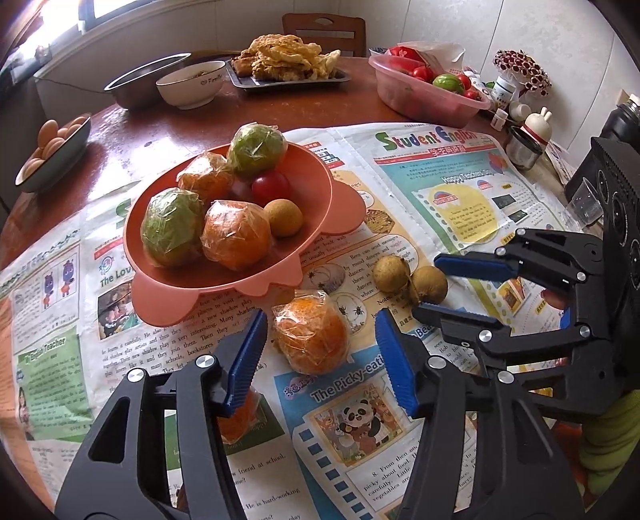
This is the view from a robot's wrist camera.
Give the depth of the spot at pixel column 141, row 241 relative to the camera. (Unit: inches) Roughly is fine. 5 inches.
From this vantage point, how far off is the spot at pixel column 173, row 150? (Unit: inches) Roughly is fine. 9 inches.
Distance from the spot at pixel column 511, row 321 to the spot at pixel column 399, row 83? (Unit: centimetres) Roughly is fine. 31 centimetres.
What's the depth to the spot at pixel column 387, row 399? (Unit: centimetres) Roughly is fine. 12 centimetres.
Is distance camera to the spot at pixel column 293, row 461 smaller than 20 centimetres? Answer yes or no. Yes.
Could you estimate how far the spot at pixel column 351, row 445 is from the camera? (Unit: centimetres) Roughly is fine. 10 centimetres.
